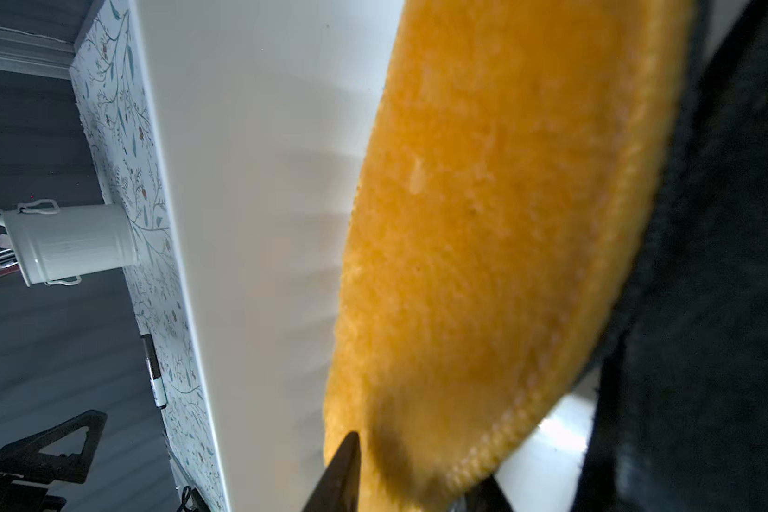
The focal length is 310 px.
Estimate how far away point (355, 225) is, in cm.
10.3
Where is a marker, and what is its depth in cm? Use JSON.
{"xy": [153, 365], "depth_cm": 55.6}
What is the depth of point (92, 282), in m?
0.612
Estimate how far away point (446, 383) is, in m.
0.075
